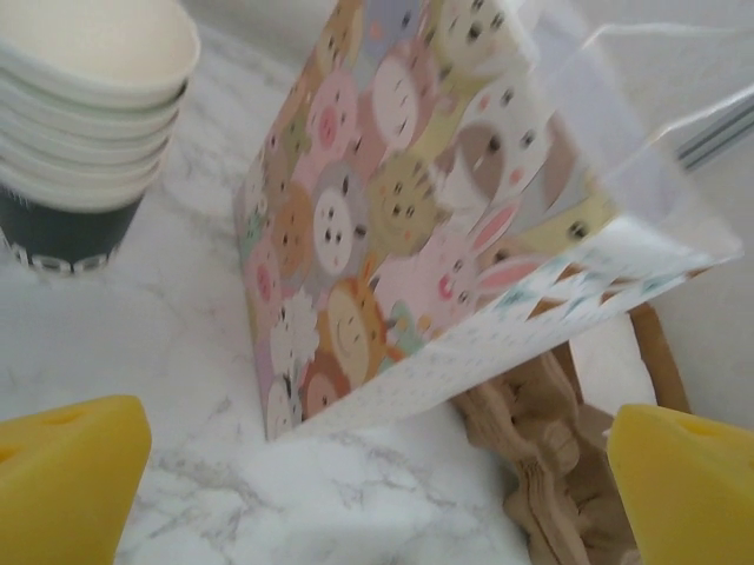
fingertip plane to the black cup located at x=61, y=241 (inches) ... 6.4
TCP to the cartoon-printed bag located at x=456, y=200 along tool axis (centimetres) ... 10.9
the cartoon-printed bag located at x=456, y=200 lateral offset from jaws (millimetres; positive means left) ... -30
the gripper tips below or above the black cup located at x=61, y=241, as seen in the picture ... below
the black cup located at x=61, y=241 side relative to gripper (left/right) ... left
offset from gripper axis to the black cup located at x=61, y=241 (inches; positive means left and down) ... (7.1, 1.4)
